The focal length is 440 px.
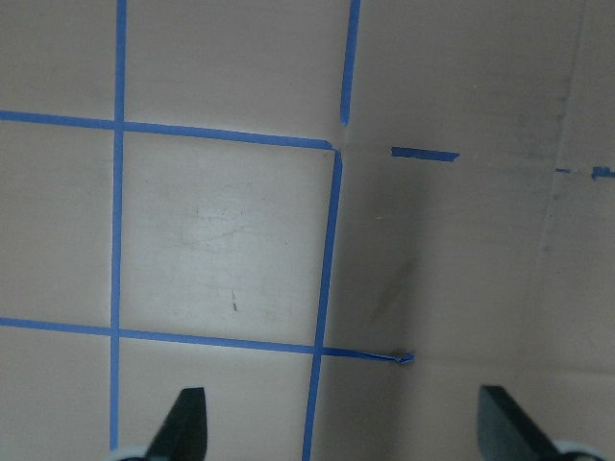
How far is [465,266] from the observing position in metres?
0.506

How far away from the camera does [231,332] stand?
0.521 m

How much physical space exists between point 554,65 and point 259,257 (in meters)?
0.376

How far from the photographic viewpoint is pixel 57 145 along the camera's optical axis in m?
0.481

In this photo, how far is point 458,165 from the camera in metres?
0.485

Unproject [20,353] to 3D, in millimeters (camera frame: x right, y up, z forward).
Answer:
(-346, -148, 526)

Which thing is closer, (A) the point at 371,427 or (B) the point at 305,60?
(B) the point at 305,60

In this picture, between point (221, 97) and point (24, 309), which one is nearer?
point (221, 97)

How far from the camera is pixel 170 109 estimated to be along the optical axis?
0.474 meters

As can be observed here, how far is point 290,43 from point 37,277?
1.266ft

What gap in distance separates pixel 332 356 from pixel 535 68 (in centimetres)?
38.8

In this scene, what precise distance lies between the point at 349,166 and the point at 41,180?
33.8cm

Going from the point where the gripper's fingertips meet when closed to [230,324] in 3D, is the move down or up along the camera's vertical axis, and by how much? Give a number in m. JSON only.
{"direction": "down", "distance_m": 0.052}

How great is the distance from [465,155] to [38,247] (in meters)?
0.487

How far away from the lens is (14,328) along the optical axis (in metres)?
0.521

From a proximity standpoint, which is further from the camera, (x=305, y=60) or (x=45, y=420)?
(x=45, y=420)

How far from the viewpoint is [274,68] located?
18.35 inches

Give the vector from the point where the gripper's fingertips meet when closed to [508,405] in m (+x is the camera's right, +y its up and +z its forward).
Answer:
(0.045, 0.007, -0.032)

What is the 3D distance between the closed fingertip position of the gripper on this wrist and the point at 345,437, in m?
0.434

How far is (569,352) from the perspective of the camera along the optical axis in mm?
525

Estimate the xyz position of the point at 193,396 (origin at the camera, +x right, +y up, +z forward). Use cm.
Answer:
(-3.7, -5.2, 13.9)

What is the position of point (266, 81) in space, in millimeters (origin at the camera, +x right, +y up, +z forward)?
(-47, 157, 468)

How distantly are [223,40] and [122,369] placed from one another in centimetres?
39.3

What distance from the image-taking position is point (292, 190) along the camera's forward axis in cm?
49.0

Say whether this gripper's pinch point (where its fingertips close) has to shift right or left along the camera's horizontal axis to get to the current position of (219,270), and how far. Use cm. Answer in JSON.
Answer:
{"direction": "left", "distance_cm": 11.7}
